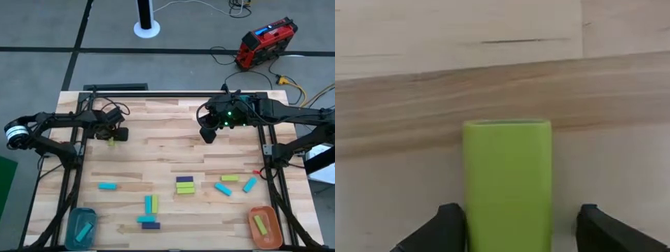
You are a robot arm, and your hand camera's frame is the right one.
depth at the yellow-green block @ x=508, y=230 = 9.2 cm
